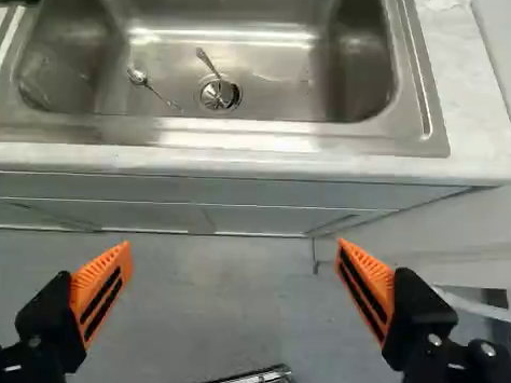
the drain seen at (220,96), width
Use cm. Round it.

Maybe 9cm.

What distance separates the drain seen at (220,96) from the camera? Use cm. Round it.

Estimated at 58cm.

